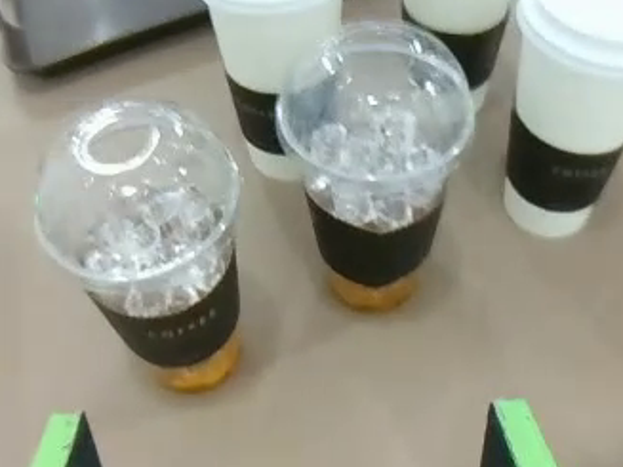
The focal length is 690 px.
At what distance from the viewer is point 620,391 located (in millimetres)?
346

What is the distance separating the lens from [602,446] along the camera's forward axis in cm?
33.0

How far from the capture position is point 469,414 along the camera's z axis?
0.341 metres

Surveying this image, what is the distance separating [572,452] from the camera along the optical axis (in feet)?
1.088
